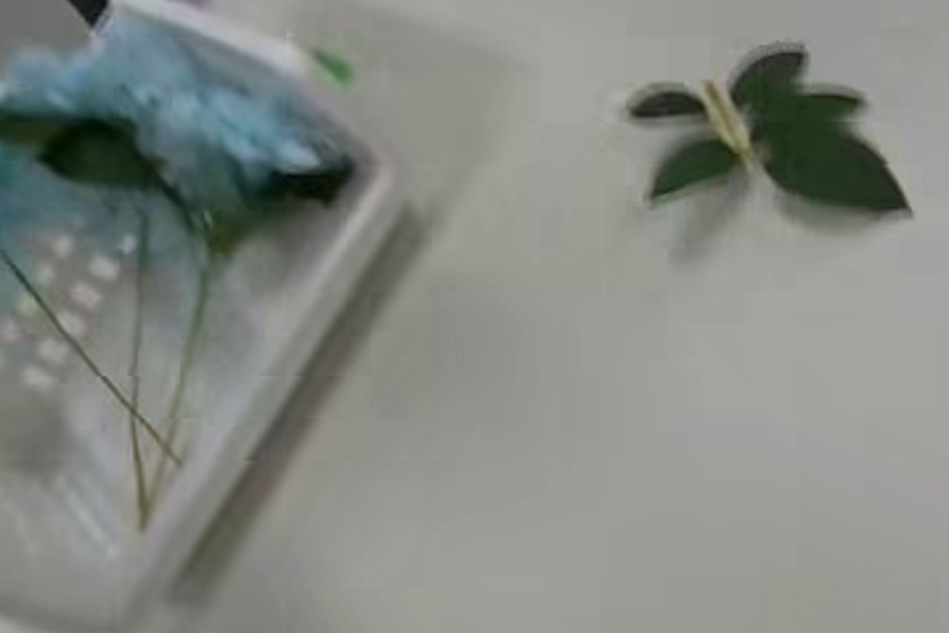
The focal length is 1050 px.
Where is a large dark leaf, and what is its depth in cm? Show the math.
Position in the image: (703, 157)
Edge pixels: (656, 175), (732, 151)
Apparent size = sqrt((732 - 656)^2 + (175 - 151)^2) = 80 px
Real size ≈ 4.0 cm
Depth = focal length * real size / apparent size = 1050 * 4.0 / 80 = 52.5 cm
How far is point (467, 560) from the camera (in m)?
0.550
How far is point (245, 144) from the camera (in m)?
0.621
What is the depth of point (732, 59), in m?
0.555
